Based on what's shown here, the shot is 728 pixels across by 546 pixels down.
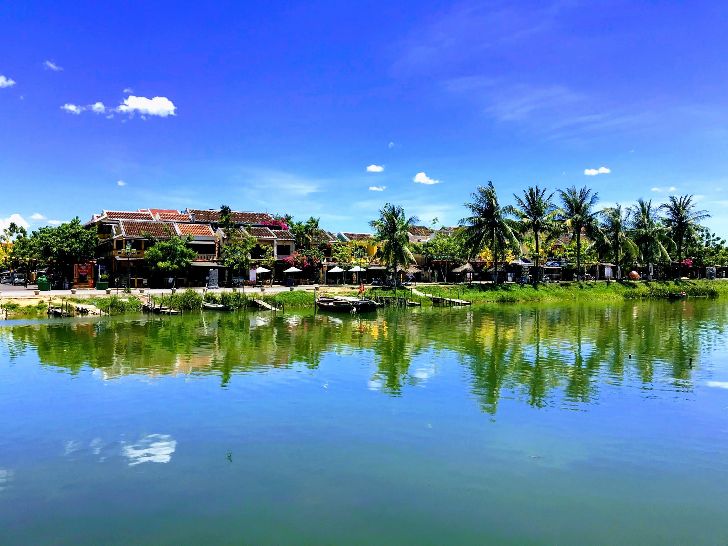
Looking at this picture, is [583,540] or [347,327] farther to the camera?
[347,327]

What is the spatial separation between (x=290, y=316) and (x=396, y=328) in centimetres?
1124

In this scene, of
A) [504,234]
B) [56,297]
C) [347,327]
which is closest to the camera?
[347,327]

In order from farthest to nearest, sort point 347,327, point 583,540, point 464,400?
1. point 347,327
2. point 464,400
3. point 583,540

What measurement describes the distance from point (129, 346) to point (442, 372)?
1687 centimetres

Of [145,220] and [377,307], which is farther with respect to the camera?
[145,220]

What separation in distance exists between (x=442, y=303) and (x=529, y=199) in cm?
1908

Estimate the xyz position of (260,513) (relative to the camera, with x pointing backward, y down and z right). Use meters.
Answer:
(-8.08, 4.20, -1.80)

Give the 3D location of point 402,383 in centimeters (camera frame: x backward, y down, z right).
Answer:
(-1658, 396, 138)

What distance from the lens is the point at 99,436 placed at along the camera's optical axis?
11.6 metres

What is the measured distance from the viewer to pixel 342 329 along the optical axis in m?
31.5

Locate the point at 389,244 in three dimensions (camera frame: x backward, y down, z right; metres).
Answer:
(-49.72, -3.11, 2.69)

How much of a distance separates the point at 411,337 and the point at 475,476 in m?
18.1

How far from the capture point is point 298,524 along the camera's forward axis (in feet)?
25.4

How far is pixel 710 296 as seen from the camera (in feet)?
203

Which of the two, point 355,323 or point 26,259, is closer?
point 355,323

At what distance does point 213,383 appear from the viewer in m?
16.7

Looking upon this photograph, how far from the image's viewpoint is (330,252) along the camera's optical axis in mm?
62281

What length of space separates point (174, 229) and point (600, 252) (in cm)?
5529

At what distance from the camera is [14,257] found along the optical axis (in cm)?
6662

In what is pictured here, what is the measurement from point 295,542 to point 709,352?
73.0ft

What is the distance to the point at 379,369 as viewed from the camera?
62.4 ft

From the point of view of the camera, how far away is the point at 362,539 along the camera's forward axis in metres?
7.34
